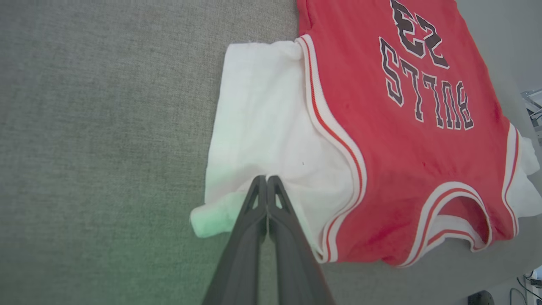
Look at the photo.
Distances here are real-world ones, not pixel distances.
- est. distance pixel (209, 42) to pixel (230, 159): 8.2 cm.
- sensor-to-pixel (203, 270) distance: 11.6 cm.
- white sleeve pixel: (262, 127)
